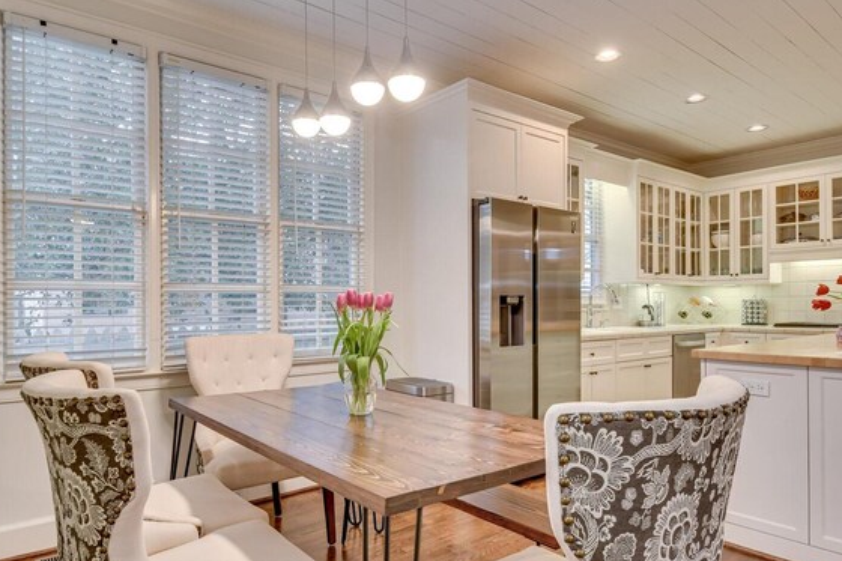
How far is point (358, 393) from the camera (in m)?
2.025
